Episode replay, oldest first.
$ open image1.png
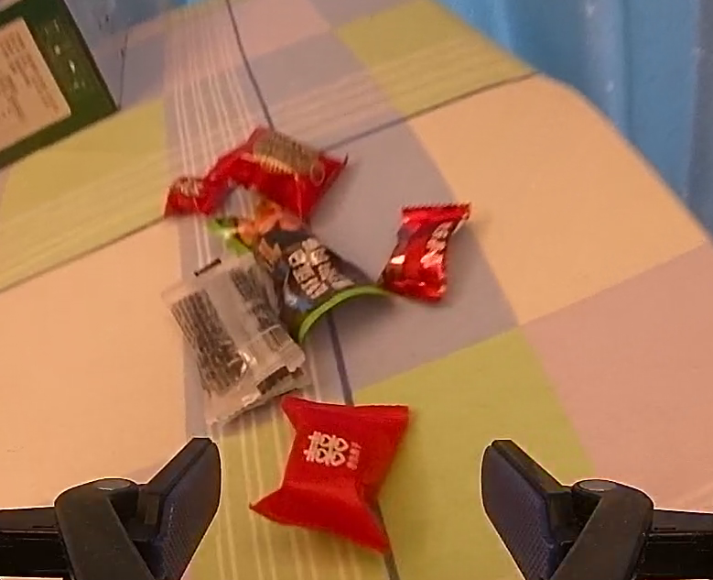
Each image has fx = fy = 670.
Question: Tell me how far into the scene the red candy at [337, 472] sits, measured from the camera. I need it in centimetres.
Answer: Approximately 22.6 centimetres.

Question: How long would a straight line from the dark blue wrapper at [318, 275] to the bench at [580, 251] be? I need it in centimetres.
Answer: Roughly 11.9 centimetres in a straight line.

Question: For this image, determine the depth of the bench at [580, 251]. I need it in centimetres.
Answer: Looks like 29.9 centimetres.

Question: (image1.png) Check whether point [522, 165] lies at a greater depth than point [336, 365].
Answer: yes

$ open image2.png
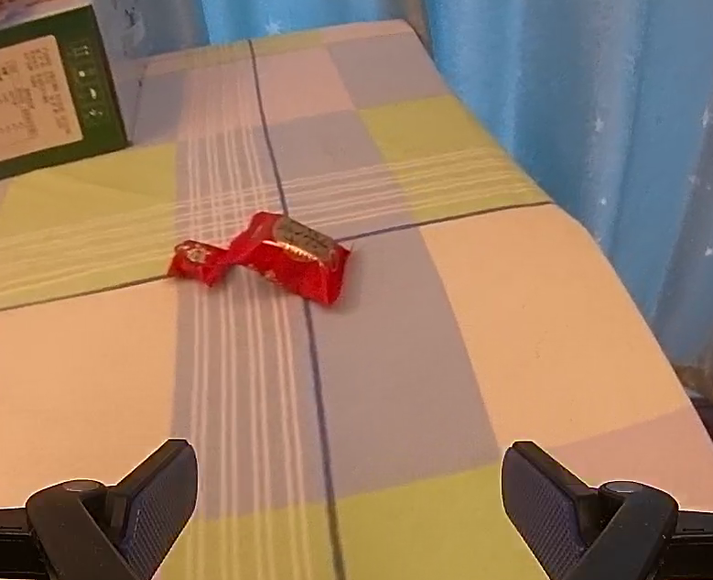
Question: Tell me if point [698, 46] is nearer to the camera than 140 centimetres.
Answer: yes

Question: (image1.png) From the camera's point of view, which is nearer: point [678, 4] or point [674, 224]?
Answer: Going with point [674, 224].

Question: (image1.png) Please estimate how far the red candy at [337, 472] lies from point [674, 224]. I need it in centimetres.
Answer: I get 19.0 centimetres.

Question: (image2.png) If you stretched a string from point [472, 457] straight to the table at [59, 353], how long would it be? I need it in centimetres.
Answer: It's about 23.4 centimetres.

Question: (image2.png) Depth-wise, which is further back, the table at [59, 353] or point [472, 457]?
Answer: The table at [59, 353], I'd say.

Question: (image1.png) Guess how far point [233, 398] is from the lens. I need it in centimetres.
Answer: It's 27.6 centimetres away.

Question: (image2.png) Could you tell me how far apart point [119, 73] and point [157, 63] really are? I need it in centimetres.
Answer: Roughly 18.6 centimetres in a straight line.

